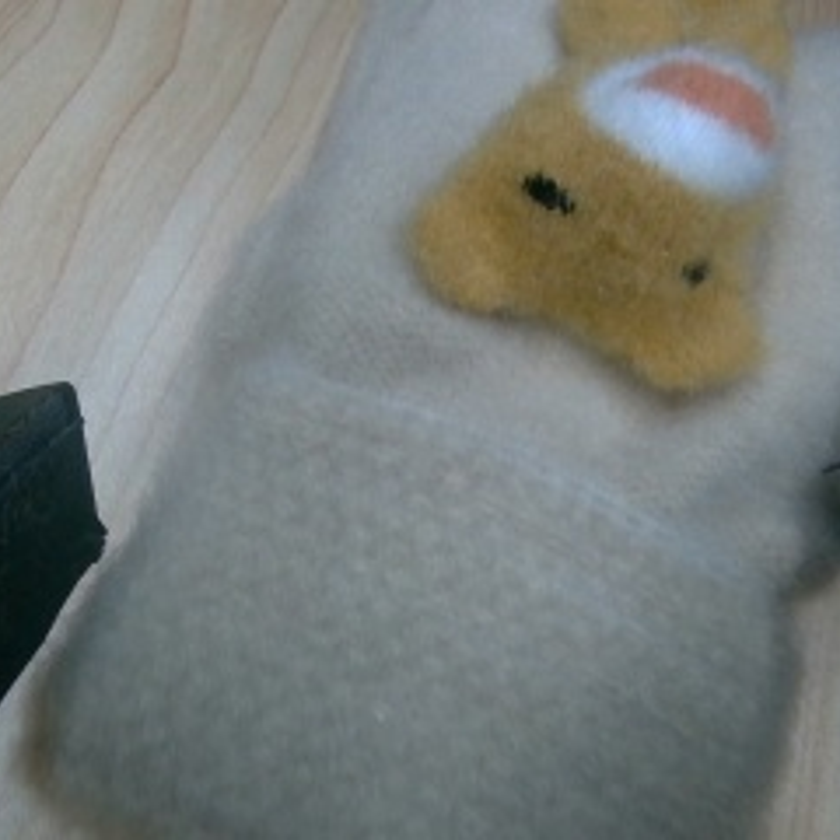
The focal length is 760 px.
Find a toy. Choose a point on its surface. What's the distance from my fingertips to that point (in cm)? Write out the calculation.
Where the fingertips would meet: pixel (484, 433), depth: about 11.2 cm
Toy: pixel (589, 229), depth: about 7.9 cm
Forward = object depth - fingertip depth = 7.9 - 11.2 = -3.3 cm
Right of the fingertips: about 0.8 cm
Down from the fingertips: about -2.2 cm
Straight-line distance = sqrt(forward^2 + right^2 + down^2) = sqrt((-3.3)^2 + 0.8^2 + (-2.2)^2) = 4.0 cm
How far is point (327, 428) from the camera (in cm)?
8.0
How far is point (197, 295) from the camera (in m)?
0.13
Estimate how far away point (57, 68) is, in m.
0.15
